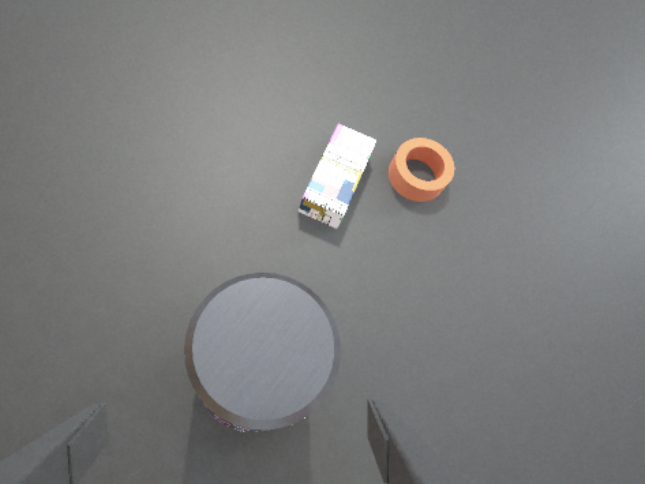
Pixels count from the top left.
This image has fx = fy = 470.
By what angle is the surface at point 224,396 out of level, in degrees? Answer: 0
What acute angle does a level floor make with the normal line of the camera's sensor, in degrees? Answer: 65
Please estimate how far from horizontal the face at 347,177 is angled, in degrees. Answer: 0
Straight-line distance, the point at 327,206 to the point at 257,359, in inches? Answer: 6
